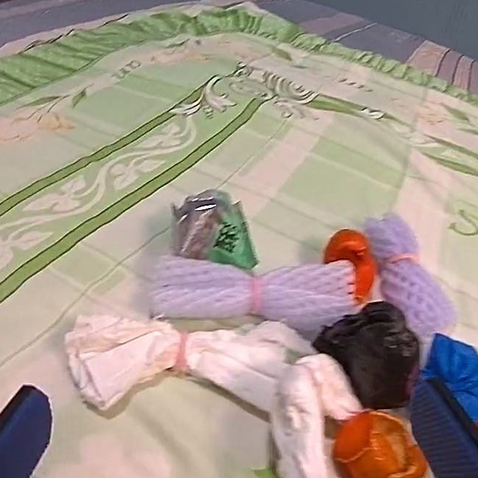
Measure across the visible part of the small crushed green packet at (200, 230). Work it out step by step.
Actual span ≈ 6.3 cm
Edge pixels: (173, 231), (248, 229)
Span in the image = √((248 − 173)² + (231 − 229)²) = 75 px
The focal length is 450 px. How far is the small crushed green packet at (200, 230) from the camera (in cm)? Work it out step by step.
Distance = focal length × actual span ÷ span in the image = 450 × 6.3 ÷ 75 = 37.8 cm
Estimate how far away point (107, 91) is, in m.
0.617
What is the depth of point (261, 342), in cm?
29.5
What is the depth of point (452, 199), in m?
0.513
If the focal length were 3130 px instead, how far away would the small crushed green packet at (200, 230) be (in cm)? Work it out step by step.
Distance = focal length × actual span ÷ span in the image = 3130 × 6.3 ÷ 75 = 262.9 cm
